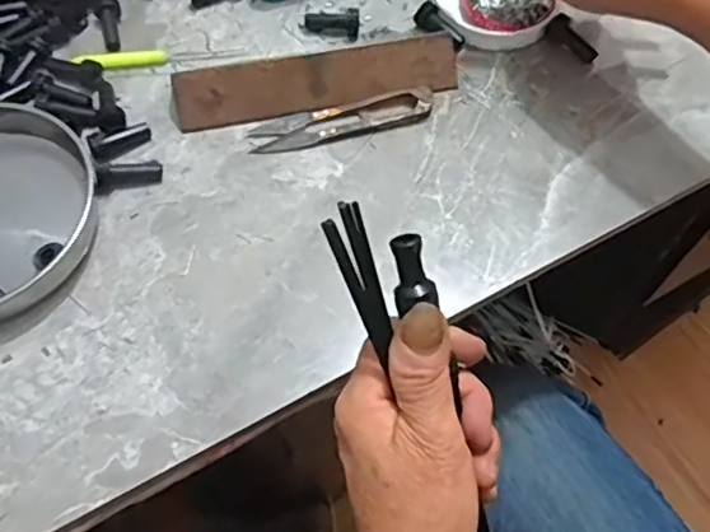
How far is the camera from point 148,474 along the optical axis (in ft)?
1.139

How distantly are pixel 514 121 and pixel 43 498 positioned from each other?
345mm

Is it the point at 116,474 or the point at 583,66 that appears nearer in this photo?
the point at 116,474

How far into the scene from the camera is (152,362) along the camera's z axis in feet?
1.233

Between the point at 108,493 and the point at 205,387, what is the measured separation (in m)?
0.068

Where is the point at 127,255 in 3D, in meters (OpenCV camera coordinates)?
(-0.131, -0.006, 0.409)

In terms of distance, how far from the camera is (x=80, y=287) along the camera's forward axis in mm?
399

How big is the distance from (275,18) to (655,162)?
0.276 meters

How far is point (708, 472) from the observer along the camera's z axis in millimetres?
1142

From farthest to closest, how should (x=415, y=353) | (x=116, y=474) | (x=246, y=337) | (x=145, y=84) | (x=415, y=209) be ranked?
(x=145, y=84) > (x=415, y=209) > (x=246, y=337) > (x=116, y=474) > (x=415, y=353)

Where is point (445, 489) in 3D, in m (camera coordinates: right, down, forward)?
(0.035, 0.086, 0.273)

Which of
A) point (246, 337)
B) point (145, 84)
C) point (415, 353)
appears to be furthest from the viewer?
point (145, 84)

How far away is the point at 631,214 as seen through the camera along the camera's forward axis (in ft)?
1.396

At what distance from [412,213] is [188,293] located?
5.44 inches

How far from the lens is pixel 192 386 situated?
1.216 feet

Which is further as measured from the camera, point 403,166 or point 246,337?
point 403,166

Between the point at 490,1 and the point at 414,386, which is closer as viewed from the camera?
the point at 414,386

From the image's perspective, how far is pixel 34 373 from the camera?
37.4 centimetres

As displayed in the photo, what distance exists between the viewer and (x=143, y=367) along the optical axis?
14.75 inches

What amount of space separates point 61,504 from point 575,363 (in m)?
0.961

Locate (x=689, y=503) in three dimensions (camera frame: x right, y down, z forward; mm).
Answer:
(531, 378, 1131)

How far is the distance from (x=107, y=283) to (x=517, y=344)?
86.9cm

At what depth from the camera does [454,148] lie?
1.466ft
